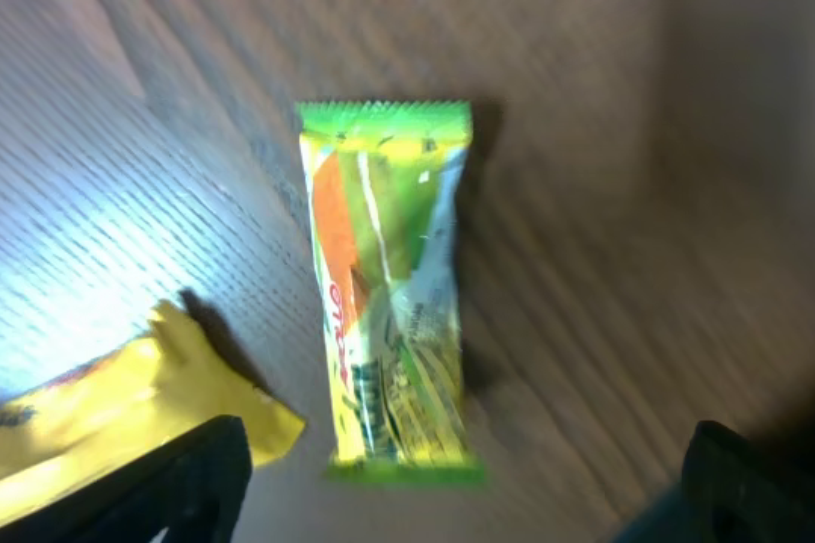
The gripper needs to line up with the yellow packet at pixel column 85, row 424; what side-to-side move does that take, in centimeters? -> 10.8 left
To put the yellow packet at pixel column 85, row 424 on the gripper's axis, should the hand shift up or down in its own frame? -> down
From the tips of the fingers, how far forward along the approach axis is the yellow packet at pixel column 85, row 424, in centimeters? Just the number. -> 3.6
